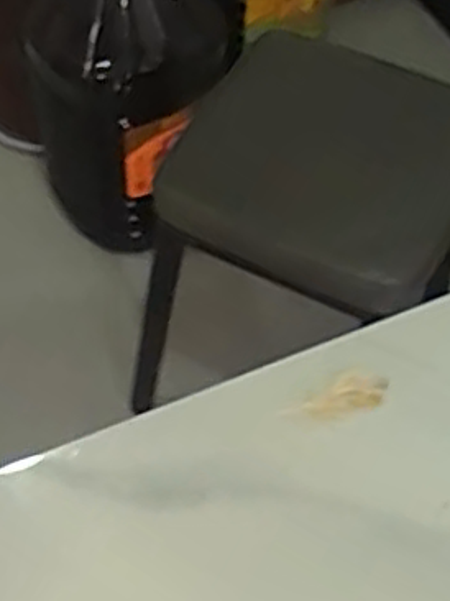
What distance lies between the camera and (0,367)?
1722 millimetres

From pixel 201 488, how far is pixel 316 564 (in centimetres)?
6.6

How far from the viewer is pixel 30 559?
0.426 m

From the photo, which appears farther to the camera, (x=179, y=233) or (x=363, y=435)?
(x=179, y=233)

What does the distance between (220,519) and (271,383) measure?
0.268 feet

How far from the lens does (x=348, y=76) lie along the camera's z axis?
3.606ft

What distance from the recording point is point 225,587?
422mm

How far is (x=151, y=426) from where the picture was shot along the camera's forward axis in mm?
462

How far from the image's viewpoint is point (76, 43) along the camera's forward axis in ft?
4.117

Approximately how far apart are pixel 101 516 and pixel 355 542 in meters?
0.123

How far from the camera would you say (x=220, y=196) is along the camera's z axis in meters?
0.981

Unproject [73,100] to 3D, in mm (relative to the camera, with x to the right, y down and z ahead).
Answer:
(-207, -268, 1280)

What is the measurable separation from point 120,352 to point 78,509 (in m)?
1.234

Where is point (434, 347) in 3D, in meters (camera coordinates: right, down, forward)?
(0.113, 0.026, 0.510)

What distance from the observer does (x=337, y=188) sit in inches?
38.91

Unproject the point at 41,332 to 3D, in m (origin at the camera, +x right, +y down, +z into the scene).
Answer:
(-0.342, 0.061, 1.708)

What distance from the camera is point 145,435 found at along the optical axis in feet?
1.505

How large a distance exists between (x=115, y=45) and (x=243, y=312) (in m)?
0.391

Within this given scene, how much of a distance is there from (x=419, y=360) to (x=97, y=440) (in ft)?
0.590
